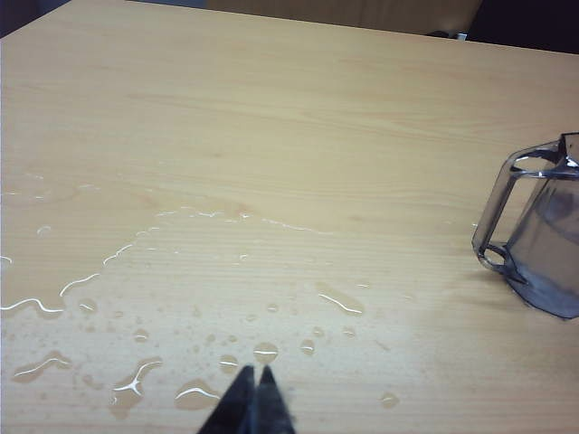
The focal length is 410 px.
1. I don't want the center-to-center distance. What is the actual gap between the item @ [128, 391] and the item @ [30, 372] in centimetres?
2.8 centimetres
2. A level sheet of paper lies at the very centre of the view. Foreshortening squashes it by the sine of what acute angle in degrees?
38°
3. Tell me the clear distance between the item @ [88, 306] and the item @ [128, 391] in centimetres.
4.7 centimetres
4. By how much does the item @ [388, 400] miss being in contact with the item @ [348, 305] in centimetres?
5.2 centimetres
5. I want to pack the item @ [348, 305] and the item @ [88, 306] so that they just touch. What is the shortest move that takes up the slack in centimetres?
13.5 centimetres
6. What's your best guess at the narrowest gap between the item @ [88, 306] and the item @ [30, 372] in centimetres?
2.8 centimetres
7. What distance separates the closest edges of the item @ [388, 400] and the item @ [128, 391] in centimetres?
11.8 centimetres
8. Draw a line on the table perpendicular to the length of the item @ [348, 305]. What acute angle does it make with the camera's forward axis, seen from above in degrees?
39°
